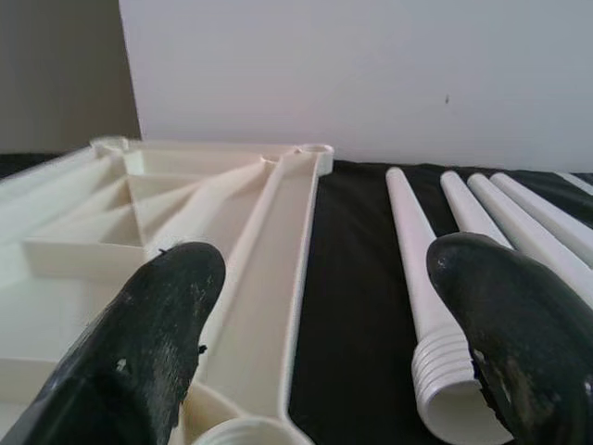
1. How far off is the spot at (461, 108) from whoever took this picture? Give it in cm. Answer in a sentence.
In camera coordinates, the spot at (461, 108) has a depth of 56.5 cm.
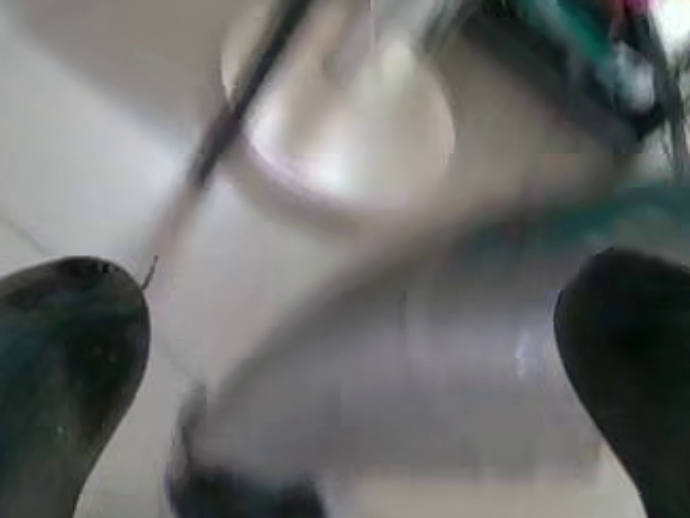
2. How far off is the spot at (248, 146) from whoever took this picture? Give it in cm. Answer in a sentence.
In camera coordinates, the spot at (248, 146) has a depth of 97.1 cm.
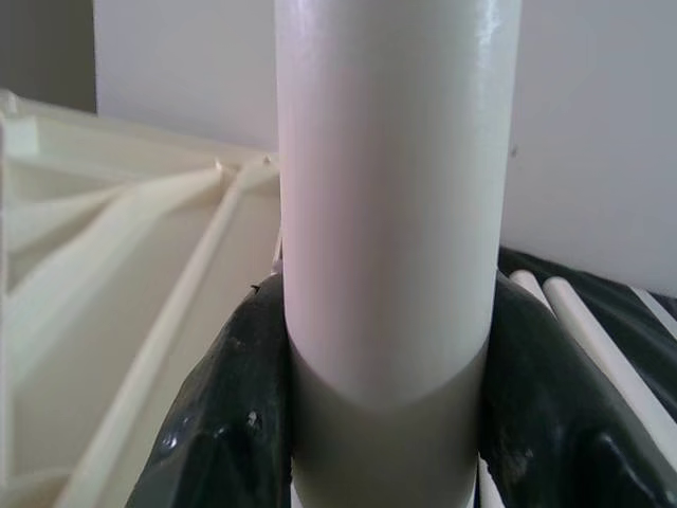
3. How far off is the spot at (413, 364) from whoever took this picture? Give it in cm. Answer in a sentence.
In camera coordinates, the spot at (413, 364) has a depth of 6.1 cm.
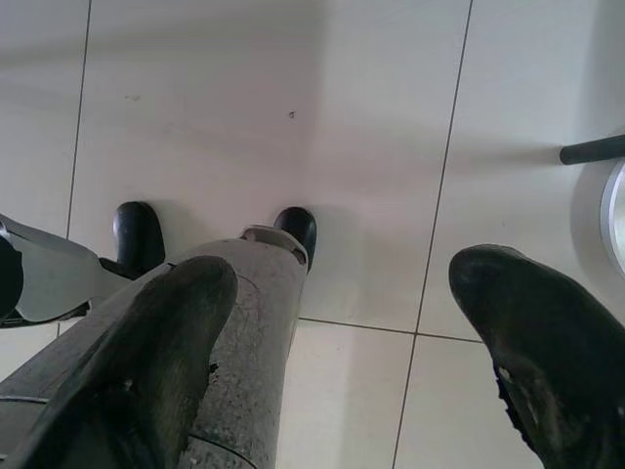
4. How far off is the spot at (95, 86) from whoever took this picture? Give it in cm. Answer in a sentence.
In camera coordinates, the spot at (95, 86) has a depth of 61.6 cm.
